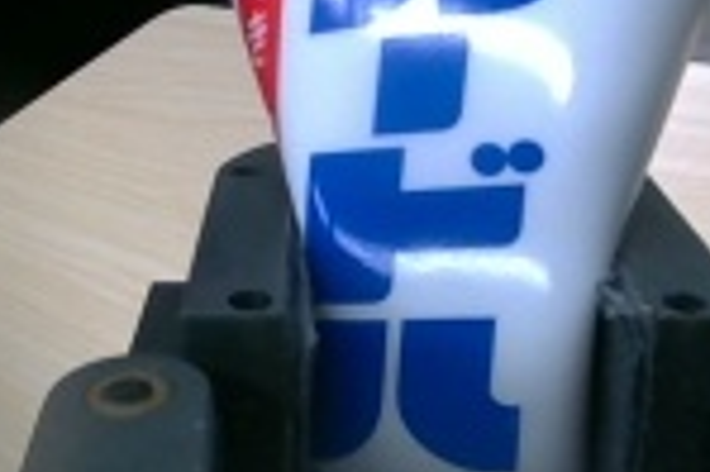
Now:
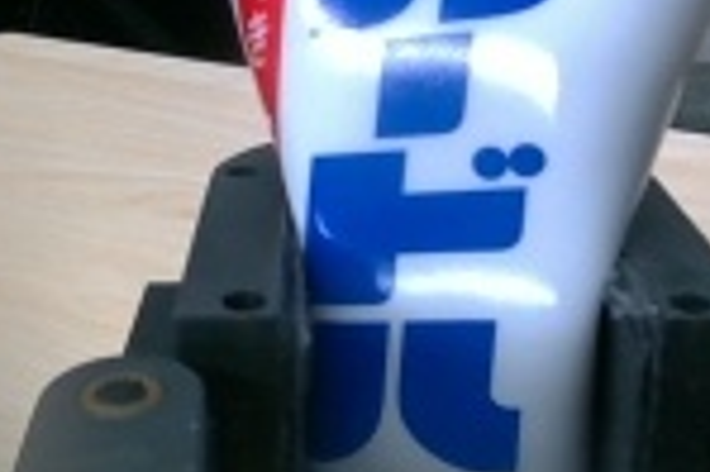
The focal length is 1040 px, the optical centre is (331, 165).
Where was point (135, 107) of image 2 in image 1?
hidden
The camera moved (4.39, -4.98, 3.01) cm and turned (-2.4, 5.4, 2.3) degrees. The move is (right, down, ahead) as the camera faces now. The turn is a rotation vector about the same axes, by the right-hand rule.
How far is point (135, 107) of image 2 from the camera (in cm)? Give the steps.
In image 1: hidden, so can't triangulate
Depth by eye ≈ 56.6 cm
